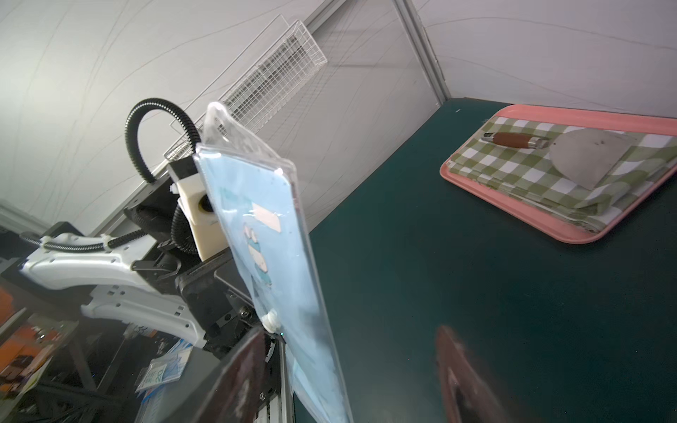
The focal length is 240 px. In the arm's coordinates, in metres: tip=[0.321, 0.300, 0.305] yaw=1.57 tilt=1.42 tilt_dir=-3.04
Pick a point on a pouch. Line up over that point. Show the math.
Pouch: at (271, 264)
Where the gripper would land: below the image
Offset right in the image ≈ -0.024 m
Offset up in the image ≈ 0.028 m
Image right, in the arm's axes = (cos(yaw), sin(yaw)) = (cos(1.57), sin(1.57)) = (0.001, 1.000)
Image up, in the arm's axes = (-sin(yaw), cos(yaw)) = (-1.000, 0.001)
Move = offset right · image right + offset up · image up = -0.024 · (0.001, 1.000) + 0.028 · (-1.000, 0.001) = (-0.028, -0.024) m
Target = tip + move = (0.321, 0.300) + (-0.028, -0.024) = (0.293, 0.276) m
Distance to move = √((-0.028)² + (-0.024)²) = 0.037 m
Lined up already (within 0.02 m)? 0.037 ≥ 0.02, so no
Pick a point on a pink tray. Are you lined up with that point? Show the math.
Pink tray: at (534, 217)
Where the gripper would land: below the image
Offset right in the image ≈ 0.169 m
Offset up in the image ≈ 0.245 m
Image right, in the arm's axes = (cos(yaw), sin(yaw)) = (cos(1.57), sin(1.57)) = (0.001, 1.000)
Image up, in the arm's axes = (-sin(yaw), cos(yaw)) = (-1.000, 0.001)
Move = offset right · image right + offset up · image up = 0.169 · (0.001, 1.000) + 0.245 · (-1.000, 0.001) = (-0.245, 0.169) m
Target = tip + move = (0.321, 0.300) + (-0.245, 0.169) = (0.076, 0.469) m
Distance to move = √((-0.245)² + 0.169²) = 0.298 m
Lined up (within 0.02 m)? 0.298 ≥ 0.02, so no
